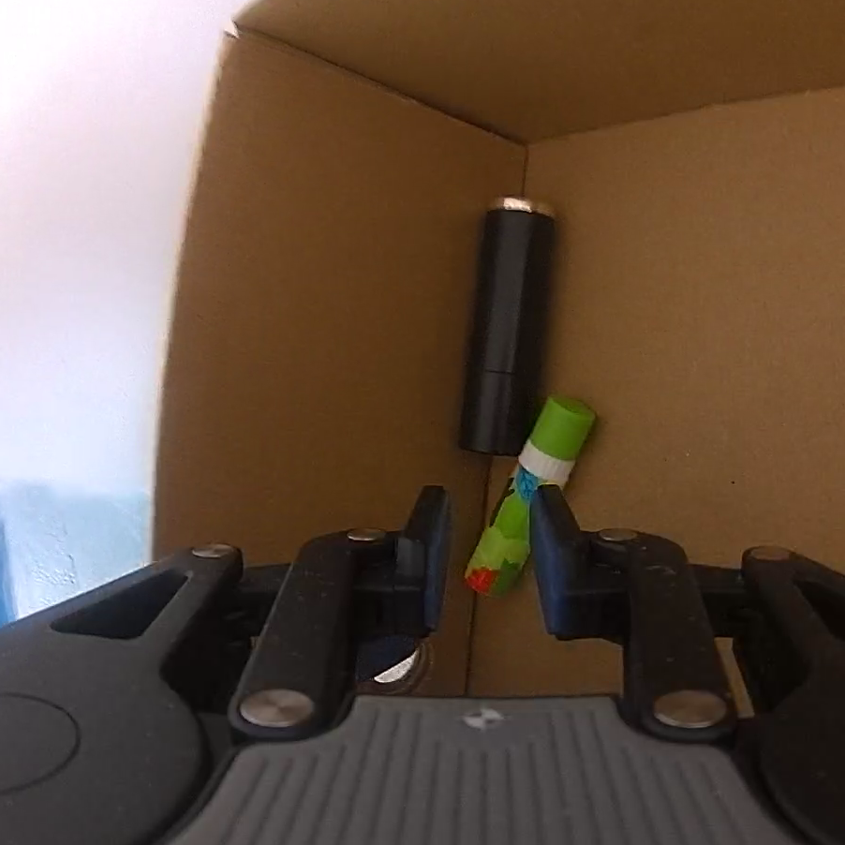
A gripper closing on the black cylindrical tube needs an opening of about 1 in.
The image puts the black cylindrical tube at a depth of 9 in.
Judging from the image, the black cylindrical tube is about 3 in long.
